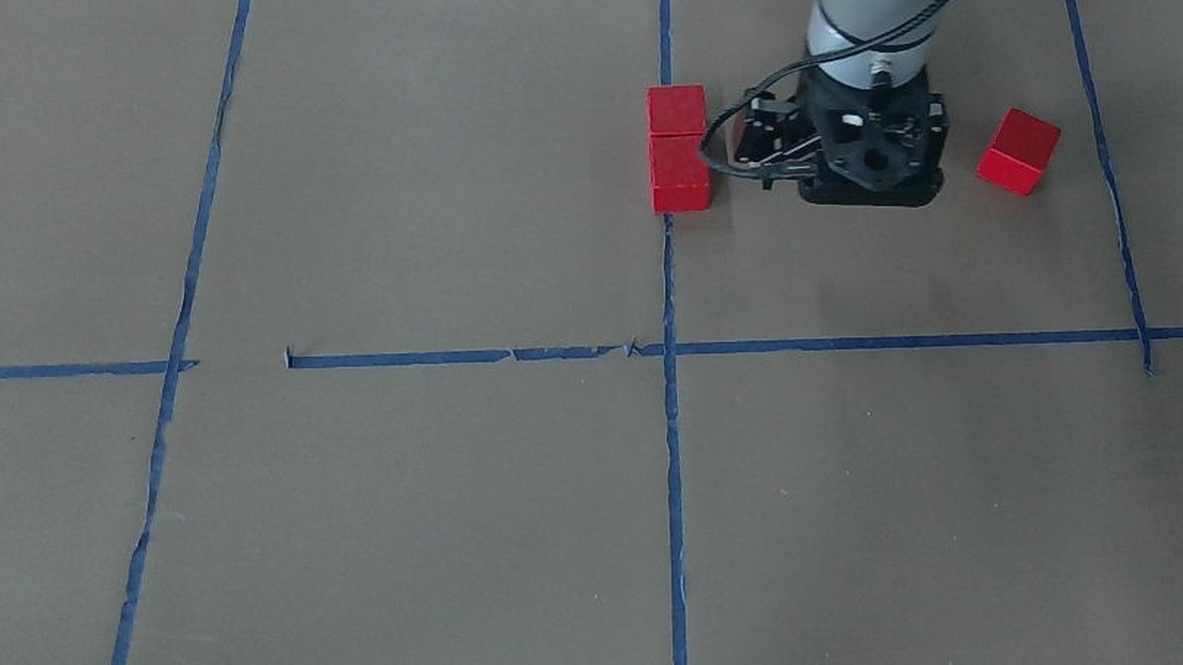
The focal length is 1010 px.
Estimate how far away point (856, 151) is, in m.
0.600
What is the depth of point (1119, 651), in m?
0.750
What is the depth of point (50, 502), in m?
0.767
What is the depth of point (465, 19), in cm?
95.9
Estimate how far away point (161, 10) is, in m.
0.952
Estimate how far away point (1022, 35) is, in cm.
97.7
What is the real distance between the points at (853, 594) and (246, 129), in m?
0.654
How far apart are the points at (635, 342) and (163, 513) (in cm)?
37.8
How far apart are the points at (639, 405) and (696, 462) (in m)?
0.065
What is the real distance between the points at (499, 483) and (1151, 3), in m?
0.765
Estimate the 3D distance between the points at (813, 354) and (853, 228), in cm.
12.0
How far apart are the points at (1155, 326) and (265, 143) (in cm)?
79.1
